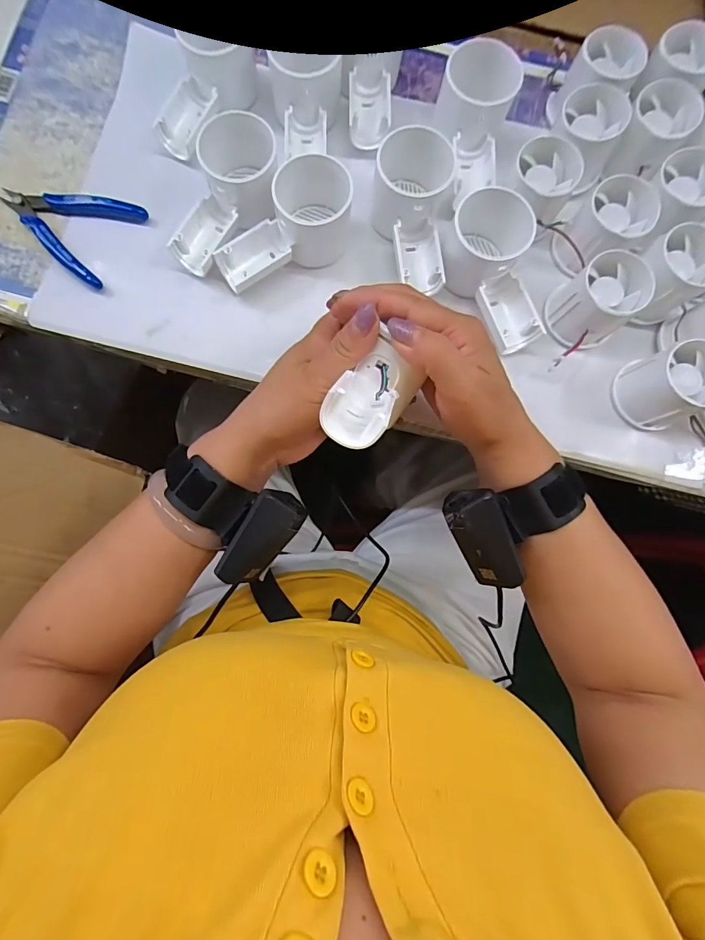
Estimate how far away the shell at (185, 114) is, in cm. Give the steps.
Edges: (213, 87), (176, 159)
Actual span across the view ≈ 6.9 cm
Span in the image = √((213 − 176)² + (159 − 87)²) = 81 px
Focal length ≈ 410 px
Depth = focal length × actual span ÷ span in the image = 410 × 6.9 ÷ 81 = 34.9 cm
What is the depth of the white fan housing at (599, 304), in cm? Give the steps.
Edges: (552, 337), (644, 261)
Actual span across the view ≈ 9.3 cm
Span in the image = √((644 − 552)² + (337 − 261)²) = 119 px
Depth = focal length × actual span ÷ span in the image = 410 × 9.3 ÷ 119 = 32.0 cm
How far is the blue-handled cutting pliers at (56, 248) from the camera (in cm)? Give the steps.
Edges: (0, 197), (148, 220)
Actual span across the view ≈ 12.7 cm
Span in the image = √((148 − 0)² + (220 − 197)²) = 150 px
Depth = focal length × actual span ÷ span in the image = 410 × 12.7 ÷ 150 = 34.7 cm
